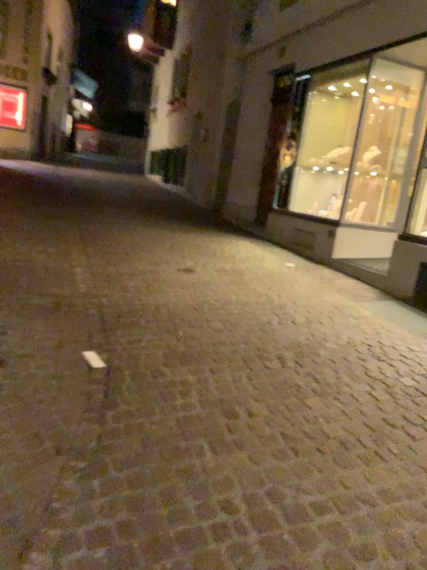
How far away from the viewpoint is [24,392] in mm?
2217

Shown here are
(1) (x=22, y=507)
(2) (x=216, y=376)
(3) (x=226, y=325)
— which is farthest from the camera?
(3) (x=226, y=325)

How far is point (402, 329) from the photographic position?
3617 mm

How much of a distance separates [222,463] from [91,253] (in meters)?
3.20

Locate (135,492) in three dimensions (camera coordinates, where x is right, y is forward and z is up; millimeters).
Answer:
(-279, 1729, -772)

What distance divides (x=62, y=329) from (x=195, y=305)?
3.54ft

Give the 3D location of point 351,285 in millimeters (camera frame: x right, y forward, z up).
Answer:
(1388, 4777, -63)

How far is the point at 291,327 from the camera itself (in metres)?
3.39

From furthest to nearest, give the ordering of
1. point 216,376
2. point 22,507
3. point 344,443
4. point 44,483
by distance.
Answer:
point 216,376, point 344,443, point 44,483, point 22,507

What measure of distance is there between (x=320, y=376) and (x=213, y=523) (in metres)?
1.27

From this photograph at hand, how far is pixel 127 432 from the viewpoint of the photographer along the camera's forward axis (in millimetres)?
2061

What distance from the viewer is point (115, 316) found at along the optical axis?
3.25m

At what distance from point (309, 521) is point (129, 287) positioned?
2.57 m

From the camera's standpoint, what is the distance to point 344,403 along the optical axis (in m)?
2.43

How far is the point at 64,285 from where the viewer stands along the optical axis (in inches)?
145

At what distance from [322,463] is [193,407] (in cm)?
65

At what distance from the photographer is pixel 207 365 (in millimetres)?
2711

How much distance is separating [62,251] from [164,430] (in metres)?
2.94

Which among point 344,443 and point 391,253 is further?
point 391,253

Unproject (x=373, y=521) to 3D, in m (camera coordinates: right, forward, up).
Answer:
(0.56, 1.66, -0.84)

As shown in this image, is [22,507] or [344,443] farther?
[344,443]

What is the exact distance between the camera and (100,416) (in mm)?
2146

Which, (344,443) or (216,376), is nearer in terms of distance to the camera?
(344,443)
